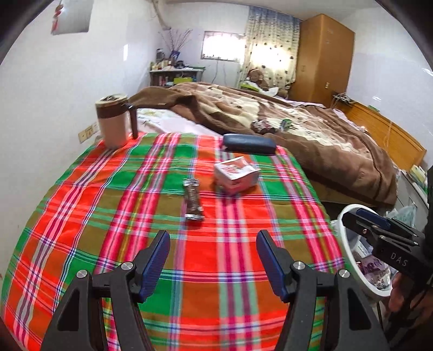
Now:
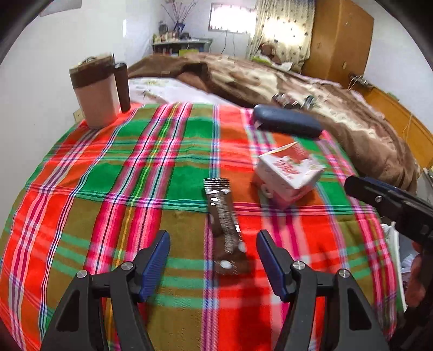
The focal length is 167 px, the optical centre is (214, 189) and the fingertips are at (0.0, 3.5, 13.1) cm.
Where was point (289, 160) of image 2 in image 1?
[234, 166]
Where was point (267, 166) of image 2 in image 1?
[217, 170]
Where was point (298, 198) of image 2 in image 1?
[240, 189]
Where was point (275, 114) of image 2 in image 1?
[239, 139]
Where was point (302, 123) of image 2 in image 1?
[260, 144]
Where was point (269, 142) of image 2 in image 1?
[230, 159]
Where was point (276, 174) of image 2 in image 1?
[222, 174]
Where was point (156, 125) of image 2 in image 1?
[156, 149]
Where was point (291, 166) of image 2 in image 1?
[234, 169]
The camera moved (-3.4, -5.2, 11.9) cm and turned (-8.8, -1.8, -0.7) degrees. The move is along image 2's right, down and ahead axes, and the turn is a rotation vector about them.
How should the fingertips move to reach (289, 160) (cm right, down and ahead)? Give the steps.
In image 1: (234, 166)
Lens distortion: too large to triangulate
Estimated depth ≈ 15.8 cm
Right of the camera ≈ 7.8 cm
Down from the camera ≈ -3.0 cm
Offset = (right, down, depth) − fingertips = (7.8, -3.0, 15.8) − (0.0, 3.5, 13.1) = (7.8, -6.5, 2.7) cm
Between the fingers? no
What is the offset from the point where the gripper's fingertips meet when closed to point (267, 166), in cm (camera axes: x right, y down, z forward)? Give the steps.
In image 1: (217, 170)
Lens distortion: small
Without the rotation = (217, 170) rotated by (8.8, 1.8, 0.7) degrees = (223, 143)
Disparity in x = 223 − 267 = -44 px
Pixels from centre = 223 − 214 = 9 px
Depth = (focal length × move right − pixels from centre × move ahead) / disparity = (167 × (-3.4) − 9 × 11.9) / (-44) = (-567.8 − 107.1) / (-44) = -674.9 / (-44) = 15.3 cm
Right of the camera ≈ 5.0 cm
Down from the camera ≈ -2.2 cm
Offset = (right, down, depth) − fingertips = (5.0, -2.2, 15.3) − (0.0, 3.5, 13.1) = (5.0, -5.7, 2.2) cm
Between the fingers? no
